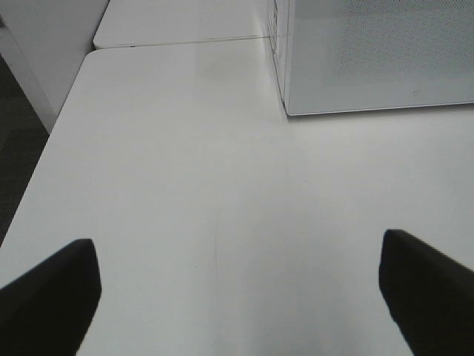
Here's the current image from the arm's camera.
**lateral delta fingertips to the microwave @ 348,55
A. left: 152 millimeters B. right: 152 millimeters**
B.

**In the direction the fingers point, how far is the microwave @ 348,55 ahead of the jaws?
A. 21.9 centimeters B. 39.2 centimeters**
B.

